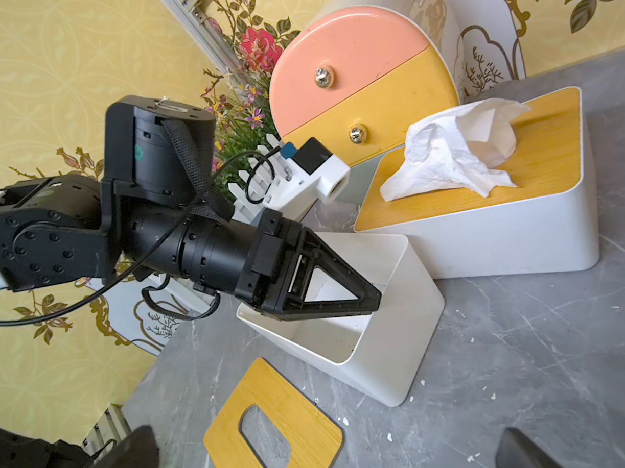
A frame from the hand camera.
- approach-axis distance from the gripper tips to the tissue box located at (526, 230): 20.1 centimetres
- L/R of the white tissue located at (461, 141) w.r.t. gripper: right
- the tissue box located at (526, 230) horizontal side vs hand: right
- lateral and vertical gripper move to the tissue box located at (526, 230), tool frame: right: 16.9 centimetres and down: 2.8 centimetres
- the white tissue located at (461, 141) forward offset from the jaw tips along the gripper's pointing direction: 20.1 centimetres
